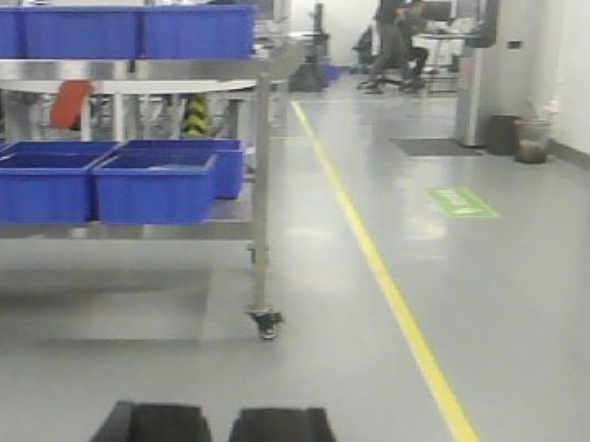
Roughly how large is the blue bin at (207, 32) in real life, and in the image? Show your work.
Physical span ≈ 33.3 cm
Edges: (142, 32), (252, 32)
Span in the image = 252 − 142 = 110 px
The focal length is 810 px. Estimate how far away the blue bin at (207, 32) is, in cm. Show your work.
Distance = focal length × physical span ÷ span in the image = 810 × 33.3 ÷ 110 = 245.2 cm
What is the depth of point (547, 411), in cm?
212.7
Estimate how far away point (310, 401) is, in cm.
218.2
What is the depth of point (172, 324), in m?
2.759
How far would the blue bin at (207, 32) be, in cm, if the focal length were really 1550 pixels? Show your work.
Distance = focal length × physical span ÷ span in the image = 1550 × 33.3 ÷ 110 = 469.2 cm
